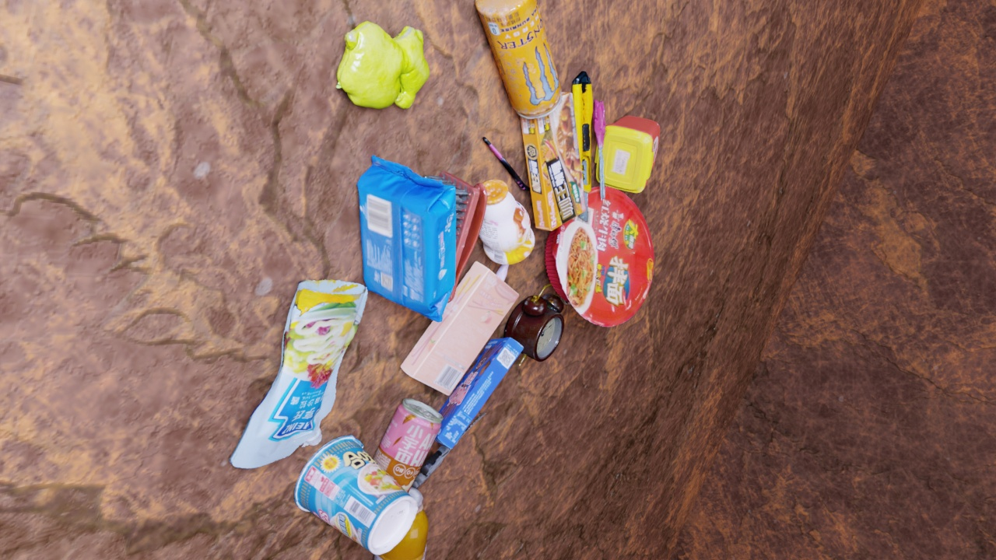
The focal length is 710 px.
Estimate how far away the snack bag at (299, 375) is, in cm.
69.3
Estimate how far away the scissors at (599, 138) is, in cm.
93.2
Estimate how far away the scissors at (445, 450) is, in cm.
97.8
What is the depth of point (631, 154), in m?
0.965
